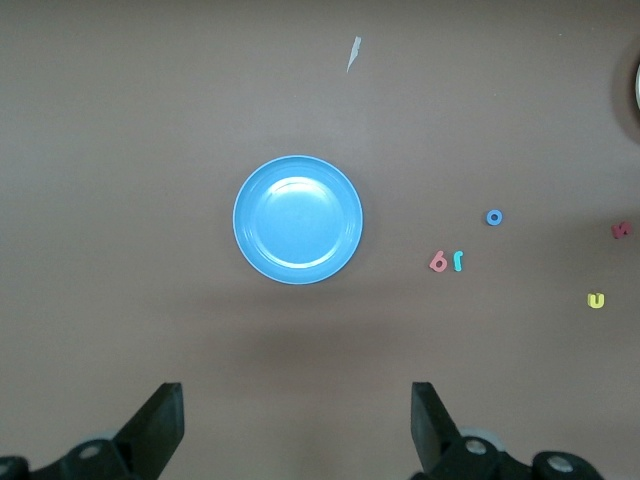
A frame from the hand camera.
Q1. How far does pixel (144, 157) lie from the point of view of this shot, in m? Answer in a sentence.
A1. Looking through the camera, pixel (144, 157) is about 0.599 meters away.

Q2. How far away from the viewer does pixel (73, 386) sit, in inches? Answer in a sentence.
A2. The camera sees pixel (73, 386) at a depth of 25.2 inches.

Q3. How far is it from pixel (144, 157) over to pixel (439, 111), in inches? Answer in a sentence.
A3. The Euclidean distance from pixel (144, 157) to pixel (439, 111) measures 18.3 inches.

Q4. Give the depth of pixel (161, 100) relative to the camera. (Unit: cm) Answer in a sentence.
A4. The distance from the camera to pixel (161, 100) is 59.0 centimeters.

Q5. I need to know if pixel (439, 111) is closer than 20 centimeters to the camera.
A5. no

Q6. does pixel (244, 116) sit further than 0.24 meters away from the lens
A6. yes

